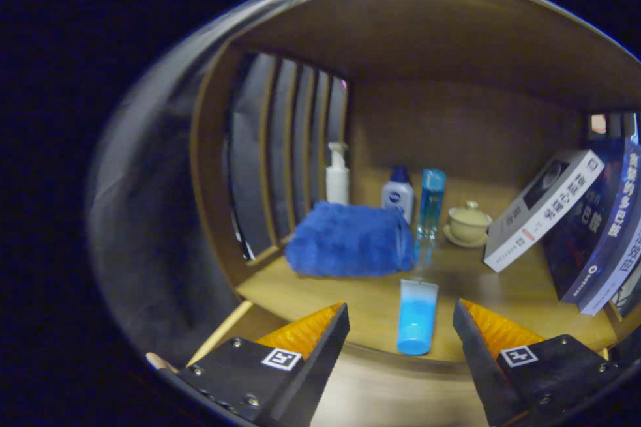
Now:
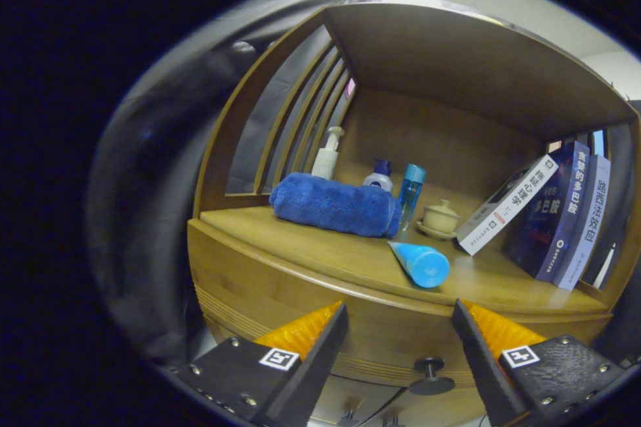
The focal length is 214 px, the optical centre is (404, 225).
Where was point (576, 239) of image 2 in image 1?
[610, 267]
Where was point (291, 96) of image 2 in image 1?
[262, 143]
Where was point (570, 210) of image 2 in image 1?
[611, 232]
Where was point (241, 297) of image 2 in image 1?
hidden
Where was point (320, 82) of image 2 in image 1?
[292, 104]
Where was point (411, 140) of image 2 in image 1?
[427, 132]
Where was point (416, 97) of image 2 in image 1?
[419, 79]
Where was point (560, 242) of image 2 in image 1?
[593, 268]
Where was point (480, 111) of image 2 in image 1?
[500, 83]
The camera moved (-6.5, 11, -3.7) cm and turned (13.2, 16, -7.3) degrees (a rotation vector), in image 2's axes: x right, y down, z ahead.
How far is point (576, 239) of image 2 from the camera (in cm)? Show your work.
Same point in image 1: (610, 267)
Lens distortion: too large to triangulate
Estimated depth ~ 24.4 cm
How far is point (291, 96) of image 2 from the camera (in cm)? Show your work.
Same point in image 1: (262, 143)
Lens distortion: too large to triangulate
Estimated depth ~ 22.1 cm
